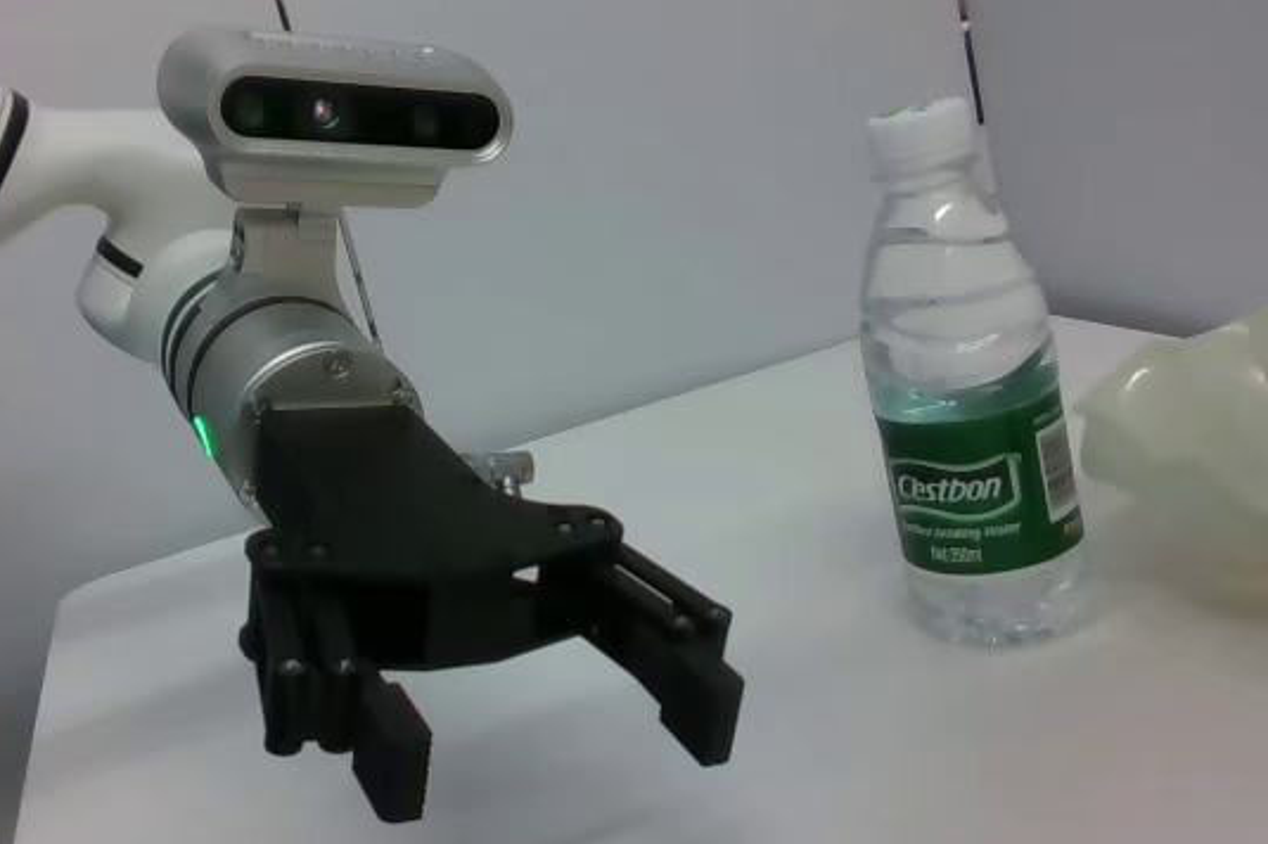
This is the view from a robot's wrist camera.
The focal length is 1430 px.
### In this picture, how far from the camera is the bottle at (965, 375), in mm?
I'd say 451 millimetres.

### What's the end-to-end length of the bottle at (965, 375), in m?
Roughly 0.18 metres at its longest.

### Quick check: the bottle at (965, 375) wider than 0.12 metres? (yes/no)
no

